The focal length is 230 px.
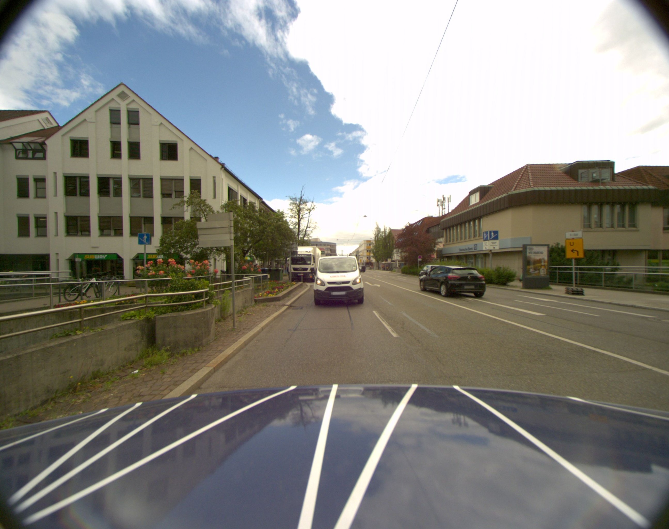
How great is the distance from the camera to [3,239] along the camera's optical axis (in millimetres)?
19939

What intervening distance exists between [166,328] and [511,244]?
1049 inches

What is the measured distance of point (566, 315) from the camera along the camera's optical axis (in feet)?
24.1

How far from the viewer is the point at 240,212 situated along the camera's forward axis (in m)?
13.7

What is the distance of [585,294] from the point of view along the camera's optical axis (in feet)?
39.6

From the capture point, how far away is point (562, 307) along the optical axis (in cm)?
896

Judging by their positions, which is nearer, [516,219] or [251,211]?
[251,211]

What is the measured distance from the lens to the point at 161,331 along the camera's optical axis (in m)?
3.84

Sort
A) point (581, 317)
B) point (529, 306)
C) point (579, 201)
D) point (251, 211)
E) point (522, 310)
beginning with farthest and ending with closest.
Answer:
point (579, 201), point (251, 211), point (529, 306), point (522, 310), point (581, 317)

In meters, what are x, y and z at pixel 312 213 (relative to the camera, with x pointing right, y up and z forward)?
(-4.04, 9.04, 39.93)

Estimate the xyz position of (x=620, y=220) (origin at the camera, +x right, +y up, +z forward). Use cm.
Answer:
(2591, 421, 2136)

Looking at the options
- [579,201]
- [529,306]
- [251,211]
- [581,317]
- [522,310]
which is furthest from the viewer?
[579,201]

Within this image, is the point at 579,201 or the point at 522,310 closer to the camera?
the point at 522,310

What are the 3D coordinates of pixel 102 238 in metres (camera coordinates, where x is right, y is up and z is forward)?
(-19.88, 2.40, 20.00)

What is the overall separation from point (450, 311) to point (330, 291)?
4329mm

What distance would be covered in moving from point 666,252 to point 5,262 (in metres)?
62.5

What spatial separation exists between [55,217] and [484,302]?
31.7 meters

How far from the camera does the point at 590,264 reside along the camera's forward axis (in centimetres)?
1644

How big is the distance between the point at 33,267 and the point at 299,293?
26.7 meters

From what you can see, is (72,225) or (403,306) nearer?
(403,306)

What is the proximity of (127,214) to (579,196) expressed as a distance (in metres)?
39.1

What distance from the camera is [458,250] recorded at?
31466 mm

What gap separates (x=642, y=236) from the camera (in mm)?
20923
